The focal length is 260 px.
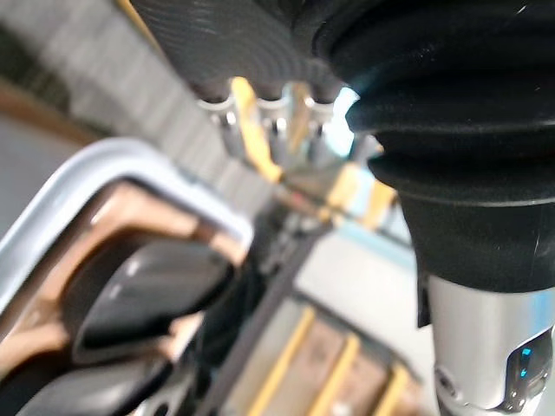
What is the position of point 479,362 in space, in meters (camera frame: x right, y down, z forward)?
(0.076, 0.057, 0.104)

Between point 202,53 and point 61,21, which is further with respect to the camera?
point 61,21

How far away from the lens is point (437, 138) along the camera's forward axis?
0.204 feet

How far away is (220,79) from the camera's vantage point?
9.7 cm

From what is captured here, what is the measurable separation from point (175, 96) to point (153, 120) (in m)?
0.10

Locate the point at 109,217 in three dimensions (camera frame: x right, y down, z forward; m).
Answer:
(-0.161, 0.001, 0.242)

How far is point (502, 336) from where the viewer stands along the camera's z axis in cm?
9.3

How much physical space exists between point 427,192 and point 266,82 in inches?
2.74

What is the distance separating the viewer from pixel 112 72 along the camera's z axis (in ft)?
2.08

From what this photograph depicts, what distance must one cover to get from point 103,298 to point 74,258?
4.5 centimetres

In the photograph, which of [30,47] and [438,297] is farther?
[30,47]

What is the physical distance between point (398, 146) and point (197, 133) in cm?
101.1

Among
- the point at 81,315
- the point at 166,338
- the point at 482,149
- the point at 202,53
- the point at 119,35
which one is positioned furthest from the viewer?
the point at 119,35

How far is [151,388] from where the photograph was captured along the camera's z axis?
1.290 feet

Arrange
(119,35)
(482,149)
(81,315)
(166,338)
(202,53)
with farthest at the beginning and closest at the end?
(119,35) → (166,338) → (81,315) → (202,53) → (482,149)

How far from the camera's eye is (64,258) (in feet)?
0.75

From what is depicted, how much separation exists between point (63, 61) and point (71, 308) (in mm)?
572

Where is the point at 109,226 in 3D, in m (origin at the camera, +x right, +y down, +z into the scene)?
(-0.164, 0.009, 0.246)

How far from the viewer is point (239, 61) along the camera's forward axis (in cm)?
8.6

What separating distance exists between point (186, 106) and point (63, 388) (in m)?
0.83

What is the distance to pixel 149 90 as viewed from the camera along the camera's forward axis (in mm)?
736

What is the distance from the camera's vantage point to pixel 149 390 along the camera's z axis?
39.2 centimetres

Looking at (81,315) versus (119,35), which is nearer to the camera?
(81,315)
